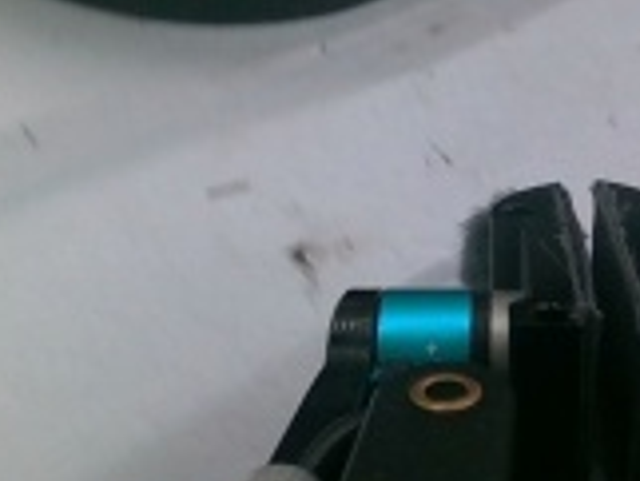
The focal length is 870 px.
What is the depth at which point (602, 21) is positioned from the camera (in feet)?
0.730

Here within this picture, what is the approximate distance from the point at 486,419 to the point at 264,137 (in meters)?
0.127

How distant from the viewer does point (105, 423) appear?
0.151 metres

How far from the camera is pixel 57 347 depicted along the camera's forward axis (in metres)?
0.158

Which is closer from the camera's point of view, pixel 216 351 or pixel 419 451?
pixel 419 451

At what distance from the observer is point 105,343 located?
0.159 meters

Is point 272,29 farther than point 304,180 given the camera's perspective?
Yes

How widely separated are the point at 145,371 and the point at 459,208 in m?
0.070

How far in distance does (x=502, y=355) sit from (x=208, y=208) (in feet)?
0.330

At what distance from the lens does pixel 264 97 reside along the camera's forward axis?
194mm

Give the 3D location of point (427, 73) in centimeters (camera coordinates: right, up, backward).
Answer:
(2.6, 4.0, -20.4)

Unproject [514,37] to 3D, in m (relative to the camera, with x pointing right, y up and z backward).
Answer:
(0.049, 0.052, -0.215)

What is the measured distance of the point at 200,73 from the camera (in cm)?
19.6

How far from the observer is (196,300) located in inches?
6.50

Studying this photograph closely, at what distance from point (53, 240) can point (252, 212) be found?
1.40 inches

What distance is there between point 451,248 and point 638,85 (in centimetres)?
7.6

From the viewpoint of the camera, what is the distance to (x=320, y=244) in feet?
0.572

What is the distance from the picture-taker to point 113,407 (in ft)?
0.501

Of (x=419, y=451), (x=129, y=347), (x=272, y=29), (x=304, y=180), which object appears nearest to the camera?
(x=419, y=451)

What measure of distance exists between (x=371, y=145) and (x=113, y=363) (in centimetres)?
7.0

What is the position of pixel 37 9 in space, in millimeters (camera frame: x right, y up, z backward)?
(-59, 49, -202)

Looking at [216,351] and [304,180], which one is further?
[304,180]

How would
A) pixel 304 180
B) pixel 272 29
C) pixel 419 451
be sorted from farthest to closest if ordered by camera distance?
pixel 272 29 → pixel 304 180 → pixel 419 451
